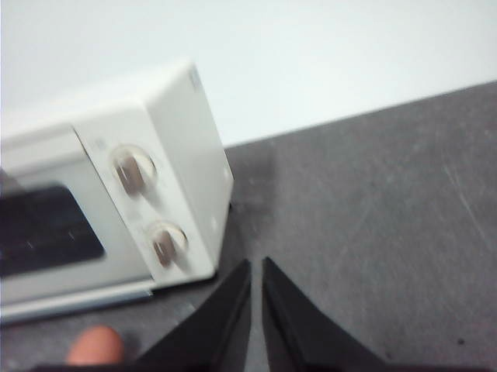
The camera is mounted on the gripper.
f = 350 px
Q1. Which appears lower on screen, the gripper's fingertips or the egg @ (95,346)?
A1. the egg @ (95,346)

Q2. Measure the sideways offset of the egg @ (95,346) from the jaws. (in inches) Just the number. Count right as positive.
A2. -5.3

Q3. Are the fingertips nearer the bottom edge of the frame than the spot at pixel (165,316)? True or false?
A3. false

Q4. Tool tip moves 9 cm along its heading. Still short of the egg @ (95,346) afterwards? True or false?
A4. true

